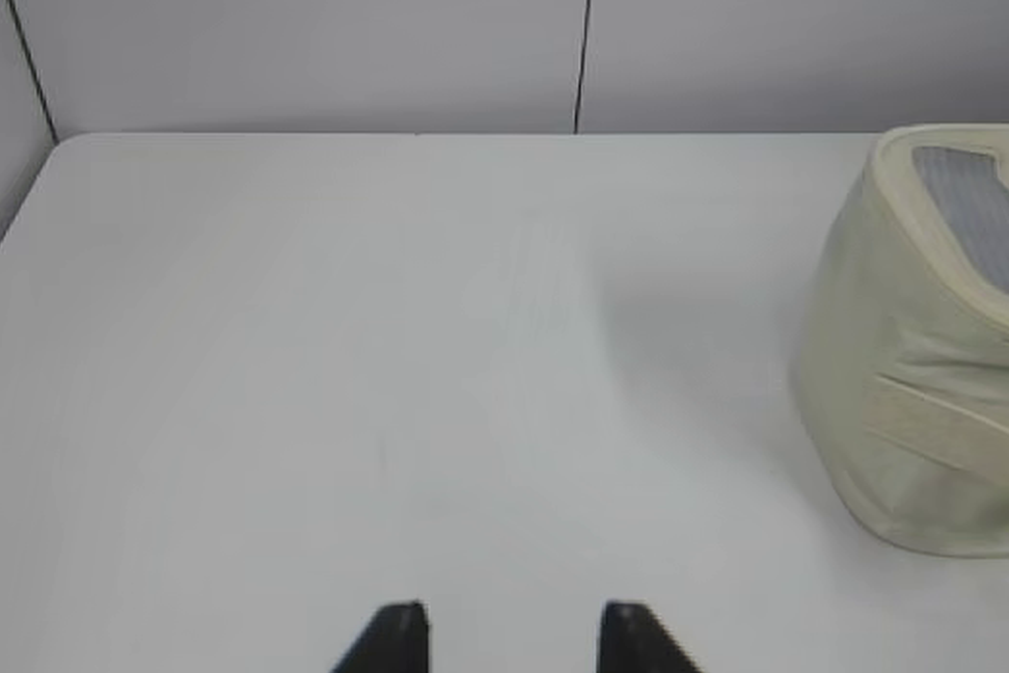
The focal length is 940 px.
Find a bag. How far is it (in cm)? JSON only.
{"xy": [952, 363], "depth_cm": 34.8}
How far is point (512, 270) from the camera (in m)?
0.55
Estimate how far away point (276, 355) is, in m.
0.50
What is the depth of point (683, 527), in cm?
42.6
